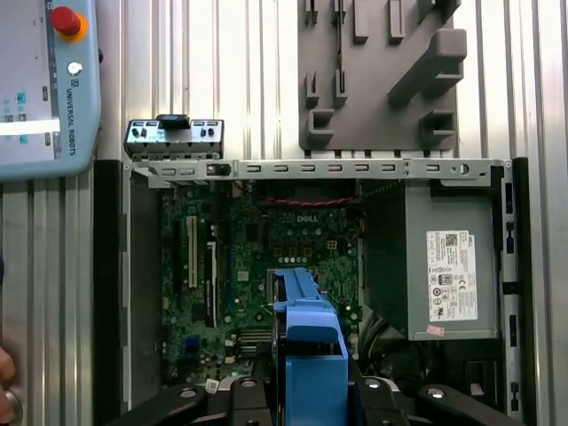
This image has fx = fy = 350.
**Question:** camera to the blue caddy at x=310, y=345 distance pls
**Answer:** 12.1cm

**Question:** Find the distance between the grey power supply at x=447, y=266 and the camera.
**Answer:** 30.2cm

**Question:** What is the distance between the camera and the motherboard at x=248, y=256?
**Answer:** 43.4cm

